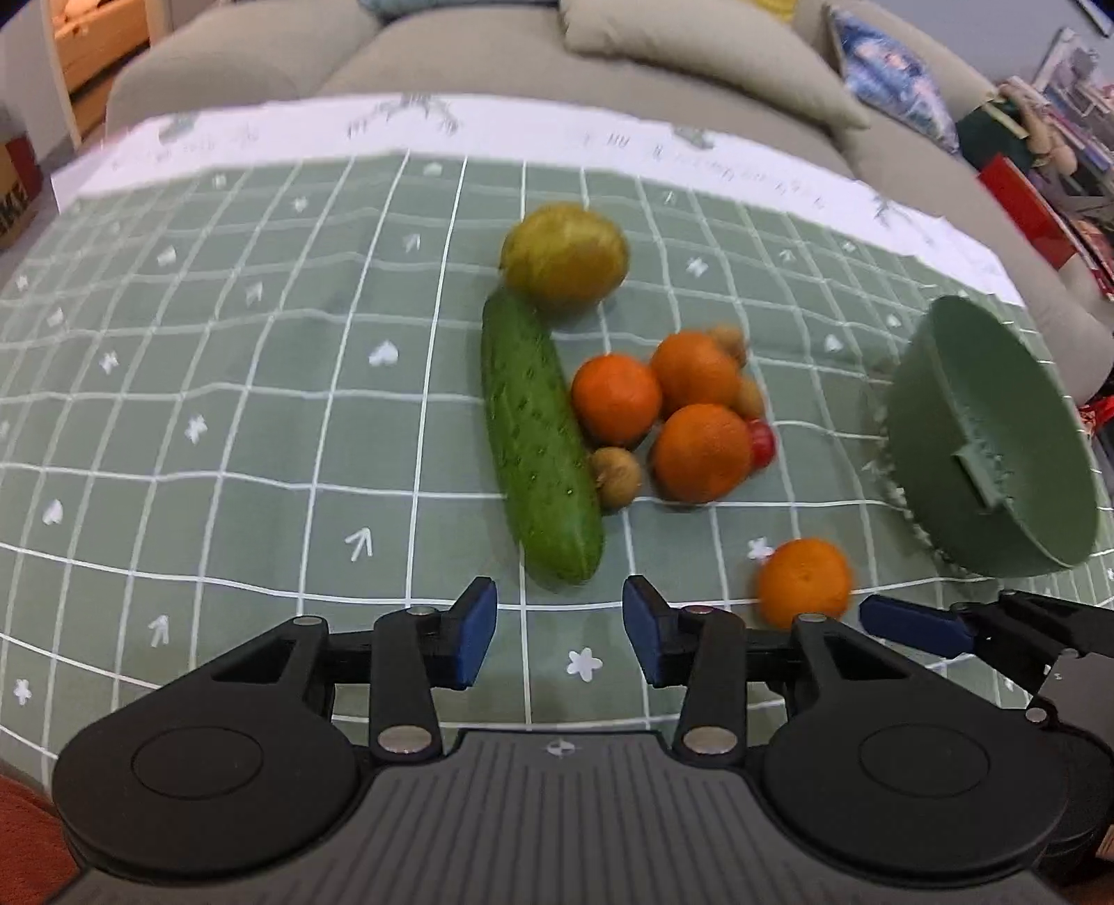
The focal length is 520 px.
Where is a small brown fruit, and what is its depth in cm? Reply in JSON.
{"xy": [615, 477], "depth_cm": 22.2}
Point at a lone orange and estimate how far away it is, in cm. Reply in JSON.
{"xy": [803, 585], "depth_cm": 19.9}
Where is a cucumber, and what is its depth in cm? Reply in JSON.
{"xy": [538, 441], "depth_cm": 20.9}
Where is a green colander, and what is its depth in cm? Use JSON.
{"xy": [988, 447], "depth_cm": 30.6}
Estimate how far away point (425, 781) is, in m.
0.05
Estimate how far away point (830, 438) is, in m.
0.28
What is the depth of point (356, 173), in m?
0.34
